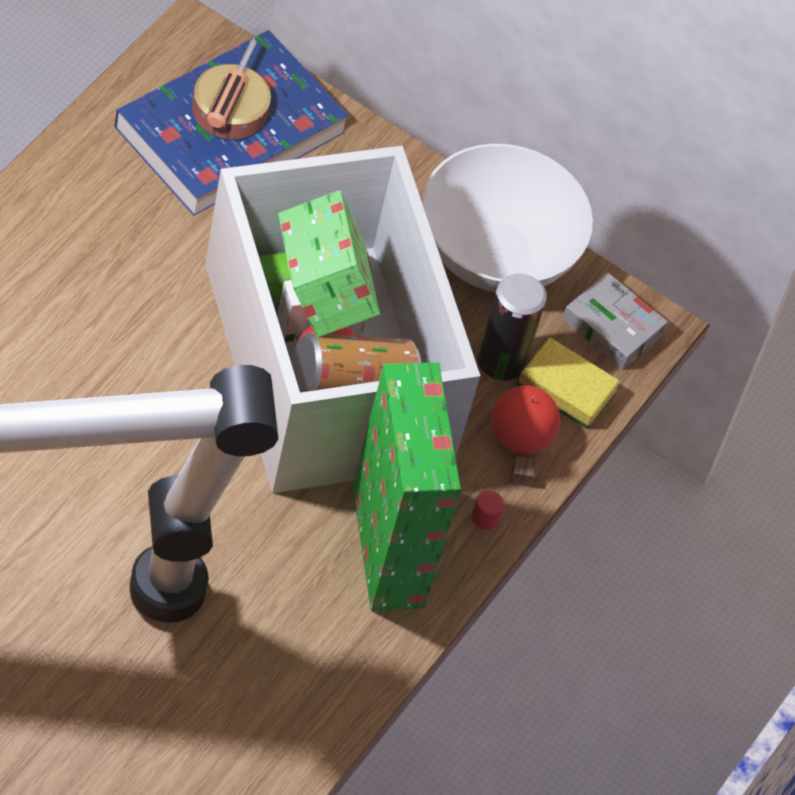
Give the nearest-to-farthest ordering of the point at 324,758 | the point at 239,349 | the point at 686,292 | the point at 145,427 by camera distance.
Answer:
the point at 145,427 < the point at 324,758 < the point at 239,349 < the point at 686,292

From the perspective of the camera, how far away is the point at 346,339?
11.315ft

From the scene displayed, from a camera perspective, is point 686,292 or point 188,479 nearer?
point 188,479

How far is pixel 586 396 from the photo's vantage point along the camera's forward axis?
3580 mm

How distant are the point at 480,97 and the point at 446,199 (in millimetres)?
399

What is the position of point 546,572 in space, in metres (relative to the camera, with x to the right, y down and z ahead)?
(0.189, 0.222, 4.223)

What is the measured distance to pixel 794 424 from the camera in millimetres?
4409

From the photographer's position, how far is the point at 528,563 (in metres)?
4.227

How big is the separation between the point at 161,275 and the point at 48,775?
0.621m

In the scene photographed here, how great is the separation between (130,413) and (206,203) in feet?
1.980

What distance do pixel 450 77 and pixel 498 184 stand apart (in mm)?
387

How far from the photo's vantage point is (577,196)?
3.683 metres

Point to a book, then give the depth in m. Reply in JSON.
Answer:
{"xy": [205, 153], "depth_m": 3.680}

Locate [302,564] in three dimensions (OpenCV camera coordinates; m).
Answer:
(-0.098, 0.172, 3.443)

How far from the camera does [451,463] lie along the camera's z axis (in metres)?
3.259

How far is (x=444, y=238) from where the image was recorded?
12.091ft

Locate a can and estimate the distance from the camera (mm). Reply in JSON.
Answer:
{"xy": [245, 108], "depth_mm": 3679}

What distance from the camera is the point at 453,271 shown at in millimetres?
3621

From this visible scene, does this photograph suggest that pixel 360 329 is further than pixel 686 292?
No
